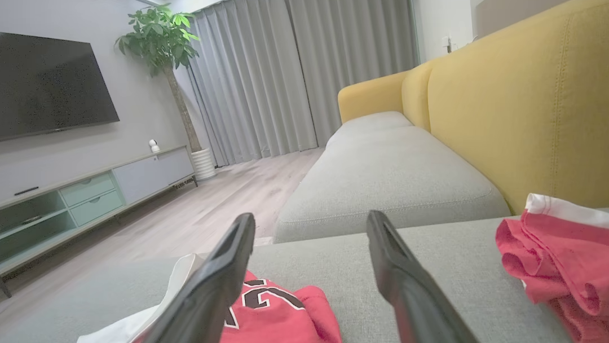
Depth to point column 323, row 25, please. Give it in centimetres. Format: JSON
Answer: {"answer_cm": 357.8}
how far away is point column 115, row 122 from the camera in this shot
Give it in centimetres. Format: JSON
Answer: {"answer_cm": 267.9}
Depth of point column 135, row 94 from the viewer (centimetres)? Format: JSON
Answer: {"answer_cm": 306.5}
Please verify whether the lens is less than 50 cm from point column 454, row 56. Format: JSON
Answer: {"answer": false}
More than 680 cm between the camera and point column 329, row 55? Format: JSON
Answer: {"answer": false}
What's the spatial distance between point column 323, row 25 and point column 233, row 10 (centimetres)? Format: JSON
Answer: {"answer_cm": 119.3}
